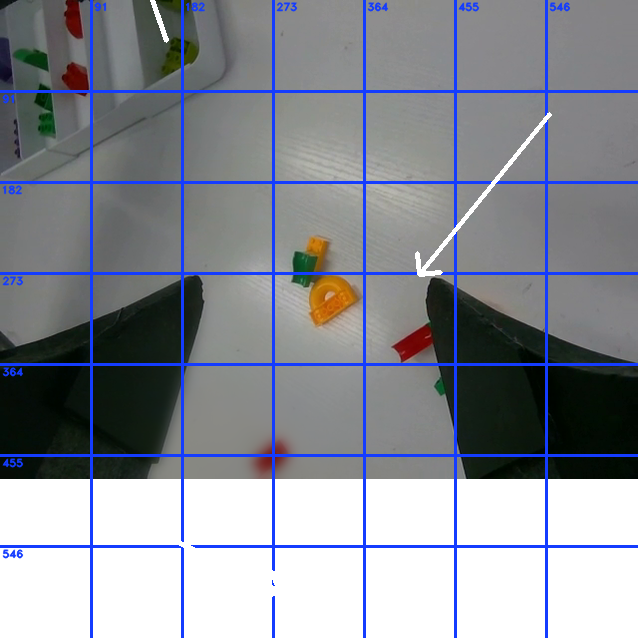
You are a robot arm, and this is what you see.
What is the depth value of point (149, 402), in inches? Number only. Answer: 4.2
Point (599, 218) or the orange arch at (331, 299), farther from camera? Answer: orange arch at (331, 299)
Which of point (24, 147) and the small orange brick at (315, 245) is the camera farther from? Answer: point (24, 147)
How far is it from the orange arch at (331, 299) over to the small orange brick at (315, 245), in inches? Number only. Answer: 2.1
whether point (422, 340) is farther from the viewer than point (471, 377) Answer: Yes
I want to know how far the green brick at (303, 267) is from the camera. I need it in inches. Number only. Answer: 14.5
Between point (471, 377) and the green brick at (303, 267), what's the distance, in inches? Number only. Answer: 10.8
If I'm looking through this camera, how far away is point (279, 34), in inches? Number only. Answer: 16.5
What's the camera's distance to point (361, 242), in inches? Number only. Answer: 14.5
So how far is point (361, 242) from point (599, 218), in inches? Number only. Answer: 7.5
